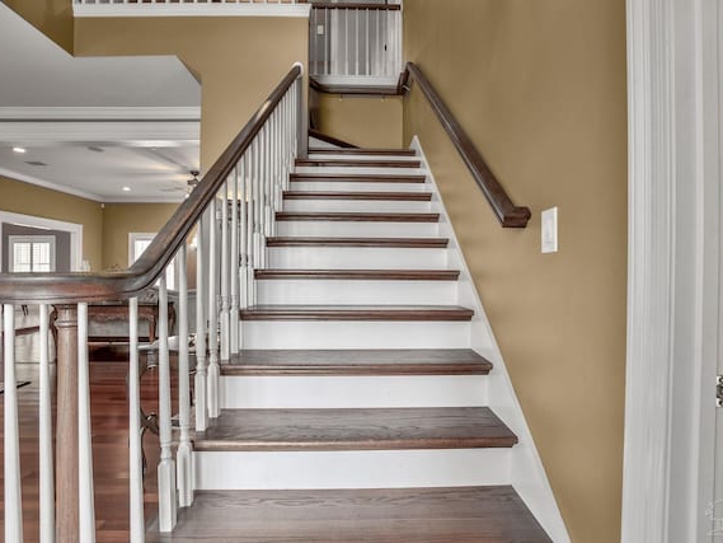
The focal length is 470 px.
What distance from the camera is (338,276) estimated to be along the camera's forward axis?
8.22ft

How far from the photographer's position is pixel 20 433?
2851 mm

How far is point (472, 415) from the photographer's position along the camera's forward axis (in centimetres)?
184

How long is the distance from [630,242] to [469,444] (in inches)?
36.7

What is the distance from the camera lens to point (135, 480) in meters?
1.23

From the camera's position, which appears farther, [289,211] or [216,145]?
[216,145]

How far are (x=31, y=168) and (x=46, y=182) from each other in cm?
111

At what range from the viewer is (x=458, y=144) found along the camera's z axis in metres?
2.32

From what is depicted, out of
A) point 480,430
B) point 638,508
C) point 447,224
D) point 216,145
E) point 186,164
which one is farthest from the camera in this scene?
point 186,164

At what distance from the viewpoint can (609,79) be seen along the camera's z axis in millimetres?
1131

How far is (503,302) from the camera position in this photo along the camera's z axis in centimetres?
189

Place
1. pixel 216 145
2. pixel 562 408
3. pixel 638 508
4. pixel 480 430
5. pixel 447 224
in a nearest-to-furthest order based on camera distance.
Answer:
pixel 638 508 → pixel 562 408 → pixel 480 430 → pixel 447 224 → pixel 216 145

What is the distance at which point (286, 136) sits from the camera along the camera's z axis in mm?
3571

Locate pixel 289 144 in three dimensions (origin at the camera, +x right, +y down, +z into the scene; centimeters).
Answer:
(-55, -98, 365)

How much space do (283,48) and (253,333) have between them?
9.18ft

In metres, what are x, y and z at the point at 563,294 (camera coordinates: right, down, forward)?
(0.59, 0.07, 1.37)

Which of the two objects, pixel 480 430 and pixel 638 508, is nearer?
pixel 638 508

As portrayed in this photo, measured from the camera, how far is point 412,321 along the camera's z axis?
2.23 m

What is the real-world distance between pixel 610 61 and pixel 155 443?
274 cm

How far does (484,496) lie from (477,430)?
21 cm

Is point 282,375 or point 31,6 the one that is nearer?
point 282,375

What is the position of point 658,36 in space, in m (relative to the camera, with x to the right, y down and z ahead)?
(0.60, -0.48, 0.95)

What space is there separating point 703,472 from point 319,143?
4447 millimetres
